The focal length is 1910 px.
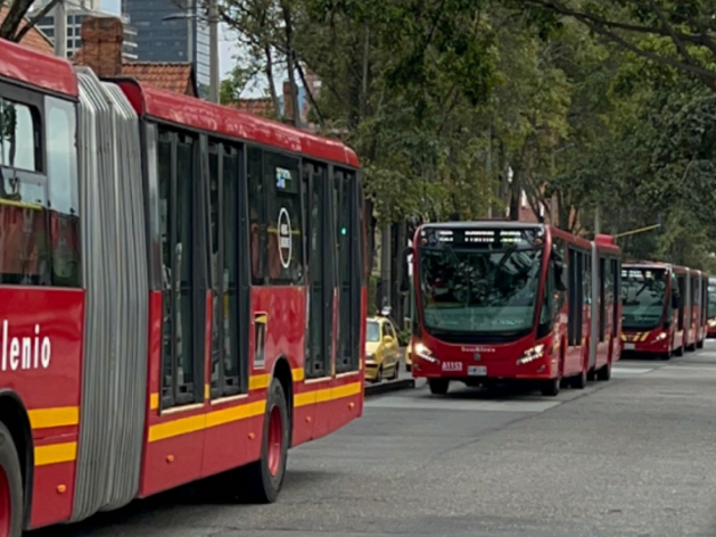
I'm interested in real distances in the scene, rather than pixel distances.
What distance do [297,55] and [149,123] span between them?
3087 cm

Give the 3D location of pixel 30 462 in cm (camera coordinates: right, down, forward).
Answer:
(-170, 101, 998)

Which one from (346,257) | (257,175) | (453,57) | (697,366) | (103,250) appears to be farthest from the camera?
(697,366)

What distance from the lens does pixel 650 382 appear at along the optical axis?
4022 centimetres

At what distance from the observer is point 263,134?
14652 millimetres

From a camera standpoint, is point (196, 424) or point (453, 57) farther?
point (453, 57)

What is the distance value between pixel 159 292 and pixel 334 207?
199 inches

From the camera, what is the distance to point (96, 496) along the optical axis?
11016 mm

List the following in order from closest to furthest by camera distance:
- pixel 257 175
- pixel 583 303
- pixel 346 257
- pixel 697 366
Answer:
pixel 257 175 < pixel 346 257 < pixel 583 303 < pixel 697 366

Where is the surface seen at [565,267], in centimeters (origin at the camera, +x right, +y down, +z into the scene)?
(365, -1, 3357)

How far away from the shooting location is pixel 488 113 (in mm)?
45549

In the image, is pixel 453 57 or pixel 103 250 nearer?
pixel 103 250

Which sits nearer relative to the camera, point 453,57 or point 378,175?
point 453,57

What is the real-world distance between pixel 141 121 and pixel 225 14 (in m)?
27.8

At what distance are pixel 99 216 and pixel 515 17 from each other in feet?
59.3

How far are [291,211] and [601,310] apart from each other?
25.2 m

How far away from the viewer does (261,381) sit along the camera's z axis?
14.4 meters

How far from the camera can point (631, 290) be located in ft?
192

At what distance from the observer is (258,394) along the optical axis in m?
14.4

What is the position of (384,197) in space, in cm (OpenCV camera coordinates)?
(56, -151, 4048)

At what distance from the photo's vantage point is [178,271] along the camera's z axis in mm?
12571

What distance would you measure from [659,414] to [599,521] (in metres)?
14.3

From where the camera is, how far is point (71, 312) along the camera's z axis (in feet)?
34.5
